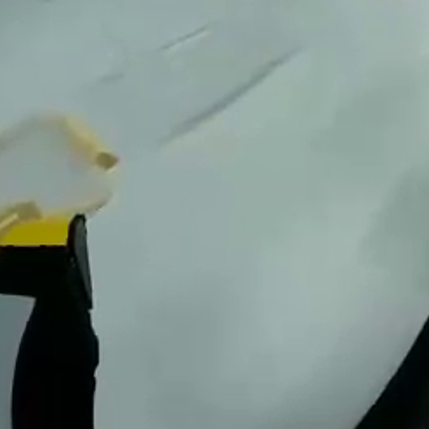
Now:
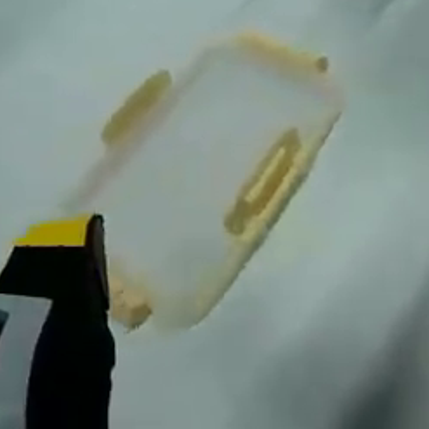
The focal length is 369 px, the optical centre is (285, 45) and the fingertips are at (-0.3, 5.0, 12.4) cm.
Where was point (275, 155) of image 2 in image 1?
[6, 217]
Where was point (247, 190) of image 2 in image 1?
out of view
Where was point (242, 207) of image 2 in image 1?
out of view
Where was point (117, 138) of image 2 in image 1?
out of view
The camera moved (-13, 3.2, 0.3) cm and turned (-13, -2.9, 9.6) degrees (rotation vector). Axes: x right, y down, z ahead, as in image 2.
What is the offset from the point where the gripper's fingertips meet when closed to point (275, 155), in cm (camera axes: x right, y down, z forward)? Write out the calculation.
In image 1: (6, 217)
Lens distortion: too large to triangulate
Depth by eye ≈ 17.2 cm
Right of the camera ≈ -0.5 cm
Down from the camera ≈ 5.3 cm
Offset = (right, down, depth) - fingertips = (-0.5, 5.3, 17.2) - (-0.3, 5.0, 12.4) = (-0.2, 0.3, 4.8) cm
Would the fingertips close on that exact spot? no
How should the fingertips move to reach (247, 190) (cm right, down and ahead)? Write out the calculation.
In image 1: out of view, so can't triangulate
Depth by eye ≈ 15.8 cm
Right of the camera ≈ -1.7 cm
Down from the camera ≈ 6.6 cm
Offset = (right, down, depth) - fingertips = (-1.7, 6.6, 15.8) - (-0.3, 5.0, 12.4) = (-1.4, 1.6, 3.4) cm
Would the fingertips close on that exact spot? no
